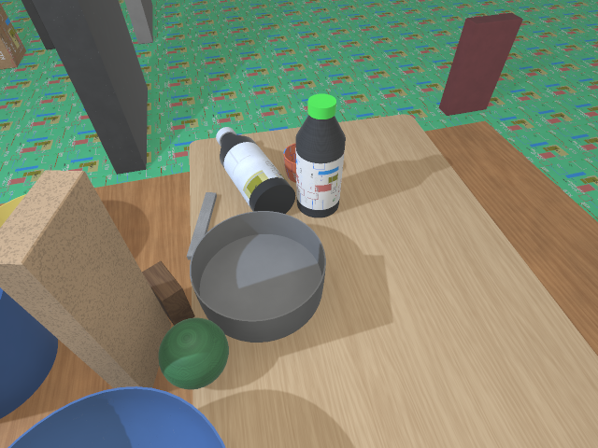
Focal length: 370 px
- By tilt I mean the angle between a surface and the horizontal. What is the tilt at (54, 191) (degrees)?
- 0°
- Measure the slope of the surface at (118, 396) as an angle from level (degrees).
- 84°
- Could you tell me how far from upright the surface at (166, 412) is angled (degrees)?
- 20°
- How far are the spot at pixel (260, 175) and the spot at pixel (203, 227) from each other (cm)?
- 9.7 centimeters
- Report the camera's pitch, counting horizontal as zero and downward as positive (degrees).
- 48°
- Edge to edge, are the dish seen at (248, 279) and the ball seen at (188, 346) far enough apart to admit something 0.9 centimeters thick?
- no
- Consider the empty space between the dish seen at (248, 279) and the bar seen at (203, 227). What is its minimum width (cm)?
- 1.5 centimeters
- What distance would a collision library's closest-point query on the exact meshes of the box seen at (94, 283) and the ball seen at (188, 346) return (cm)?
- 1.1 centimeters
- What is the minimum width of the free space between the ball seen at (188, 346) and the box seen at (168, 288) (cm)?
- 1.9 centimeters
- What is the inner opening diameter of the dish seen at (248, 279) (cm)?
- 13.6 centimeters
